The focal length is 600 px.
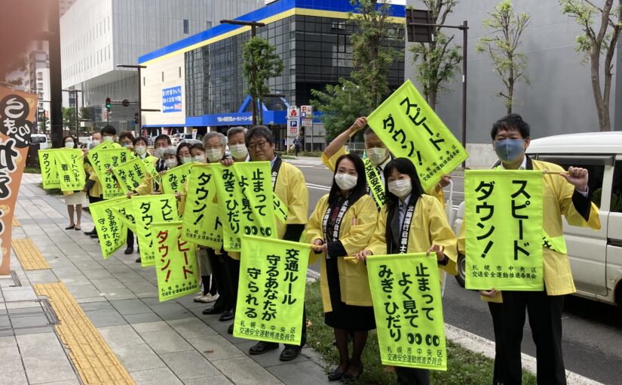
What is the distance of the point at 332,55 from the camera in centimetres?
5391

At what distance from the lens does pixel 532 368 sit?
4.68 metres

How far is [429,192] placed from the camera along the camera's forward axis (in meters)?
4.73

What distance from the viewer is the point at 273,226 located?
16.4 ft

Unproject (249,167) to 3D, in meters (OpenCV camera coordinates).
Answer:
(-0.52, -0.21, 5.07)

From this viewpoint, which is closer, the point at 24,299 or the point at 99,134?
the point at 24,299

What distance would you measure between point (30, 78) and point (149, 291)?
255 inches

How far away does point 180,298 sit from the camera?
22.7ft

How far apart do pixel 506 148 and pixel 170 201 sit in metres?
4.32

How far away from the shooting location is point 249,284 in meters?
4.64

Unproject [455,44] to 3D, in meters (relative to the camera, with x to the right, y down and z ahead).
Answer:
(7.83, -7.97, 32.56)

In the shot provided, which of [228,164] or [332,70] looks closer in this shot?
[228,164]

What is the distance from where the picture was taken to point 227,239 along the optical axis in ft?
17.4

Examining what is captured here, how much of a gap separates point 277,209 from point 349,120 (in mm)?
35925

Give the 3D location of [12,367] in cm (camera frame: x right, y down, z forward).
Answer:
(-227, 132, 457)

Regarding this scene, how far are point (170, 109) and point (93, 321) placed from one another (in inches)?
2927

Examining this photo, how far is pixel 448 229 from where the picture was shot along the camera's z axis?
12.9 ft

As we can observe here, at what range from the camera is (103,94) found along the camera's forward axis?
65.9 m

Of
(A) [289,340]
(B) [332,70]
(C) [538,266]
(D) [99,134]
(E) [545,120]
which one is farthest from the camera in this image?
(B) [332,70]

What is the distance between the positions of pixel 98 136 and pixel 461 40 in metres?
24.7

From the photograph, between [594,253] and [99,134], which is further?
[99,134]

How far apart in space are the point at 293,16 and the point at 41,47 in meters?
52.5

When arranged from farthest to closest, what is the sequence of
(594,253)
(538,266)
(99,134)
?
(99,134)
(594,253)
(538,266)
